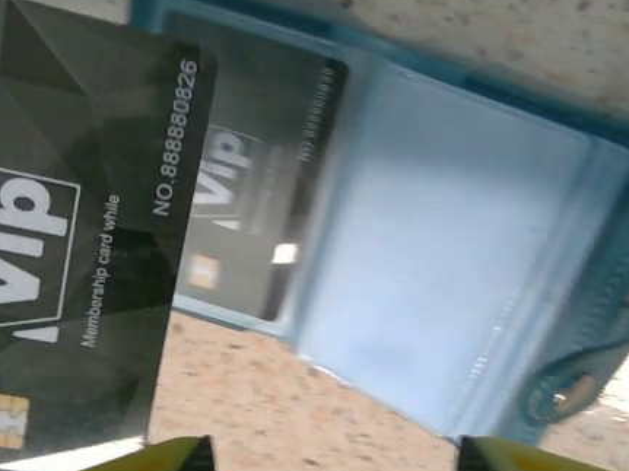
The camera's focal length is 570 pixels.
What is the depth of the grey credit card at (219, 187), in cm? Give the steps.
Physical size ≈ 8.4 cm
Opposite edges: (192, 296), (258, 37)
Size in pixels = √((258 − 192)² + (296 − 37)²) = 267 px
Distance = focal length × physical size ÷ size in pixels = 570 × 8.4 ÷ 267 = 17.9 cm
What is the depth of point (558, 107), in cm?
14.3
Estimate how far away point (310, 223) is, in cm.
17.5
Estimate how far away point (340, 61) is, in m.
0.16
